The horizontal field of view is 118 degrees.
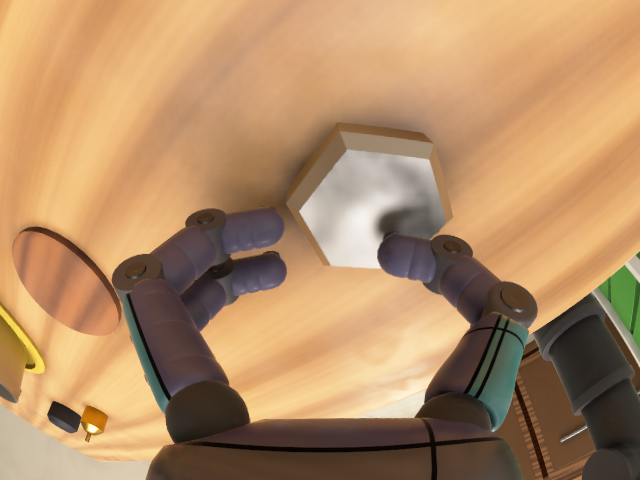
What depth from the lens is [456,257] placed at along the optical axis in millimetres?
73

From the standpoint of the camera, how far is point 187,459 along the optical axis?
27 mm

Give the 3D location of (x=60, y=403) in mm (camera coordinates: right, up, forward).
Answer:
(-336, -212, 261)

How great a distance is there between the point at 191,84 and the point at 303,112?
0.034 meters

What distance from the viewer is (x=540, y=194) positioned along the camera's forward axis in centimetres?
9.7

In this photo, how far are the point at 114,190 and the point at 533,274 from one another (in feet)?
0.592

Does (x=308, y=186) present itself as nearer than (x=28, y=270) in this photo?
Yes

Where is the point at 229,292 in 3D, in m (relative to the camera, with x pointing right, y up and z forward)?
(-0.025, -0.014, 0.081)

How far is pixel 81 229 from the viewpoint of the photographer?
10.5cm

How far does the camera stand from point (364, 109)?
8.2cm

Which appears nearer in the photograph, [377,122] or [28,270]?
[377,122]

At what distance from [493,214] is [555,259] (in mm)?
51

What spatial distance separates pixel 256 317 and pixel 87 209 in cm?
8.7

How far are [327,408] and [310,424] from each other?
18.5 centimetres

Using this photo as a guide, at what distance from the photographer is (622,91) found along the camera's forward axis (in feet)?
0.223

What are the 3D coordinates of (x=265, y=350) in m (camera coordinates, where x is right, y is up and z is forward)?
(-0.028, -0.056, 0.150)

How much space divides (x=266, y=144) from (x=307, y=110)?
0.016 m

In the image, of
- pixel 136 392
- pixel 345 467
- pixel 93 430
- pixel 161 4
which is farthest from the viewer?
pixel 93 430

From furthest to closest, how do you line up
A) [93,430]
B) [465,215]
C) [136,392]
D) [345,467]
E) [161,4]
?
[93,430] > [136,392] > [465,215] > [161,4] > [345,467]

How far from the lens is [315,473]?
25 mm

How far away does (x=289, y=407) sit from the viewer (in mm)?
193

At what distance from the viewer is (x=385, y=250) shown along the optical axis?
0.080 metres

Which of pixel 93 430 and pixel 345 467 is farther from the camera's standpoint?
pixel 93 430
